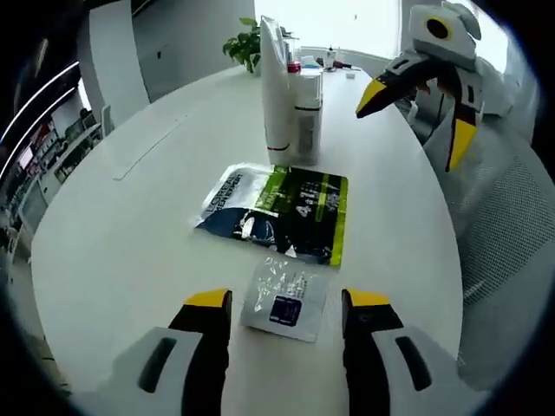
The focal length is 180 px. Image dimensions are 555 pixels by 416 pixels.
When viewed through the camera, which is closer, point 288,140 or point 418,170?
point 288,140

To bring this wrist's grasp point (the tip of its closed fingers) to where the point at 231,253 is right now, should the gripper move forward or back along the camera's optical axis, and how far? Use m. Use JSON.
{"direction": "forward", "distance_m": 0.043}

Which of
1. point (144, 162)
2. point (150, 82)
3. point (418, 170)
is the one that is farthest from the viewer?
point (150, 82)

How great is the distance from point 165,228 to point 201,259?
70mm

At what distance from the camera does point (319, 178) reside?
220 millimetres

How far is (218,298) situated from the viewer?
90mm

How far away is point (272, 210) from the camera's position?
0.633 ft

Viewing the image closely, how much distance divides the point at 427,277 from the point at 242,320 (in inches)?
7.20

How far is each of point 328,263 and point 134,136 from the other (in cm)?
61.9

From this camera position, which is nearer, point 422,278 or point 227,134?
point 422,278

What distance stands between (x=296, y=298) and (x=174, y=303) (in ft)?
0.37

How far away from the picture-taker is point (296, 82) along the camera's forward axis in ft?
0.53

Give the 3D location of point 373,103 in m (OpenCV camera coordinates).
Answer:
(0.083, -0.095, 0.131)

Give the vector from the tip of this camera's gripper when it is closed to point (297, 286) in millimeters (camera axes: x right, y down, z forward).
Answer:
(16, 15, 22)

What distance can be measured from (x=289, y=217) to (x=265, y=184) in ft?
0.18

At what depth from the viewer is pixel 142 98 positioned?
5.789ft

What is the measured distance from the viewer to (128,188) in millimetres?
243

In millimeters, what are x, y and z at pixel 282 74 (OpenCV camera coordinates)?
(1, -132, 147)

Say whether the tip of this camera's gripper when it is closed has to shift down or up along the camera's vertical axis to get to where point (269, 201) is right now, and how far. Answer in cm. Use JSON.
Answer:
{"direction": "up", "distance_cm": 5.8}

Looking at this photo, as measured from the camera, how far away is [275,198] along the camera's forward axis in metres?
0.20

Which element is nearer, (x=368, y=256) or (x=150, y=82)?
(x=368, y=256)

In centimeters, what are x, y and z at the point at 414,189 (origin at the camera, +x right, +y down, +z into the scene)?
(18.9, -2.8, 21.2)

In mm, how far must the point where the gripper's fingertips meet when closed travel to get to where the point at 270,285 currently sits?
28

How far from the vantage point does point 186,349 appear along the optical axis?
0.05 metres

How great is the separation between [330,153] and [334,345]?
245mm

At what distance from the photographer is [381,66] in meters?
1.47

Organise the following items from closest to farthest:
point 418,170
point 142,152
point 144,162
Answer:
point 418,170
point 144,162
point 142,152
